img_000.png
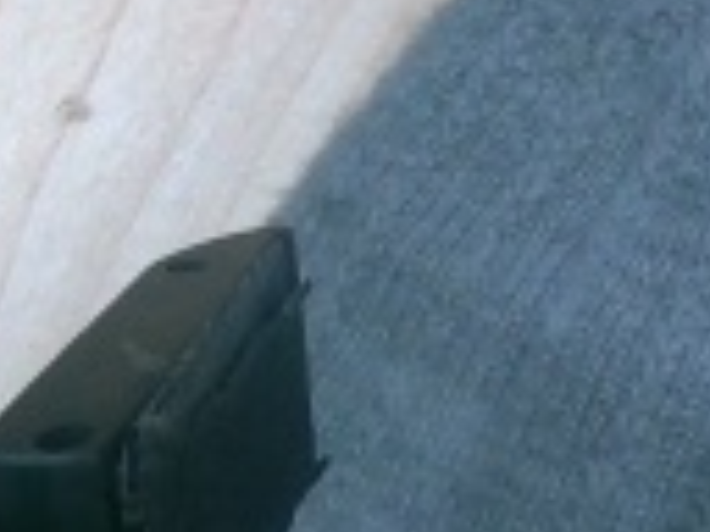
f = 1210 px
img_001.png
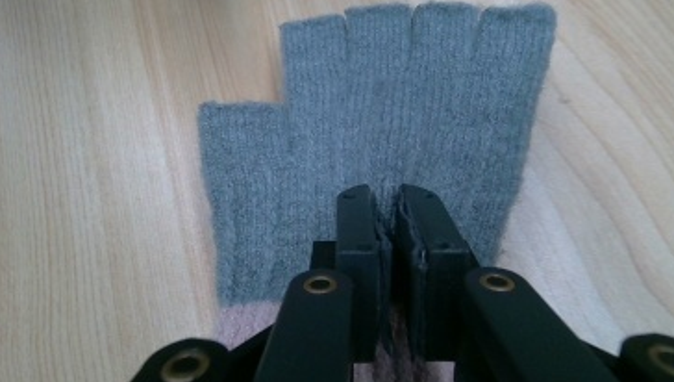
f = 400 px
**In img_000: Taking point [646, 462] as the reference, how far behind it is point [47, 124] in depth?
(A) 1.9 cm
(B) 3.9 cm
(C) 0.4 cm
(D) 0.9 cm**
B

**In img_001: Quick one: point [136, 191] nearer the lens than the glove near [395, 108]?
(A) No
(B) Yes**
A

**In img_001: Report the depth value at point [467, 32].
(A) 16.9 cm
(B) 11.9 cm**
B

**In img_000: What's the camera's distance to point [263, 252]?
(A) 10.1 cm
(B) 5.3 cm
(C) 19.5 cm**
A

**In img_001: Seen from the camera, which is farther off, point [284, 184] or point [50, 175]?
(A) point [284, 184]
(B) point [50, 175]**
B

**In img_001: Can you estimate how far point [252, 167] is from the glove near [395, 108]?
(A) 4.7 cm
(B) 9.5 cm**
A

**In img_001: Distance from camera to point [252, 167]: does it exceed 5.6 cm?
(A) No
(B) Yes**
B

